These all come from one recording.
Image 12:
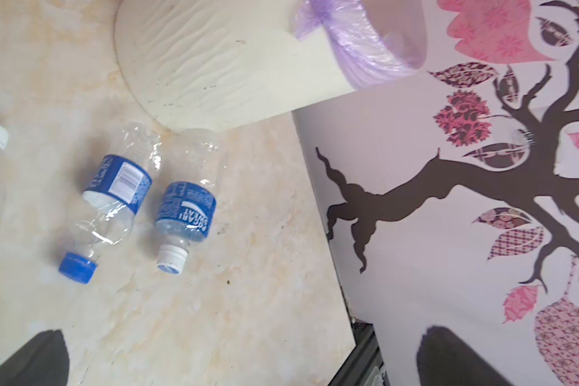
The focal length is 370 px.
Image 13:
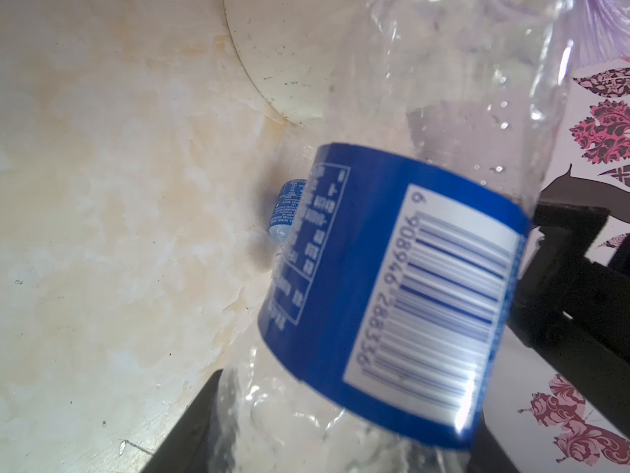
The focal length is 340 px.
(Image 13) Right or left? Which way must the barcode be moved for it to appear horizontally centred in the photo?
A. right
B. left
B.
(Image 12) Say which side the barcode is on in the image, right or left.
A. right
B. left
B.
